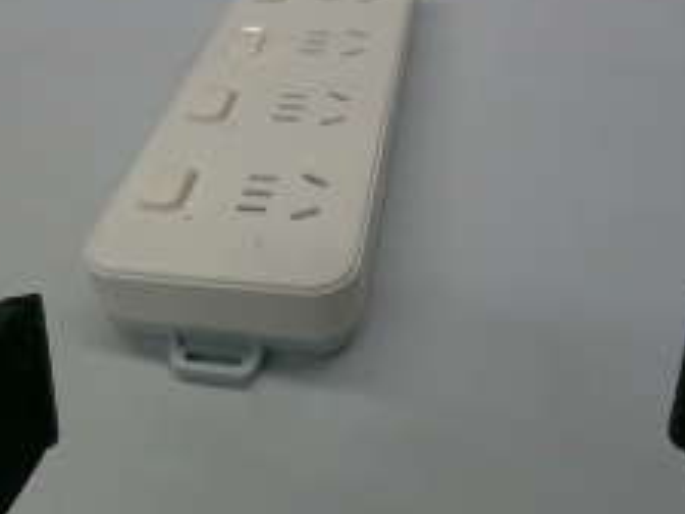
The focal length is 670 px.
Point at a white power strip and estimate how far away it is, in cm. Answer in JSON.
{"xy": [233, 237], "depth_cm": 16.5}
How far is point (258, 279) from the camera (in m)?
0.155
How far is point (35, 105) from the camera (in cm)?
27.3
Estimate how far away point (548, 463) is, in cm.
14.6
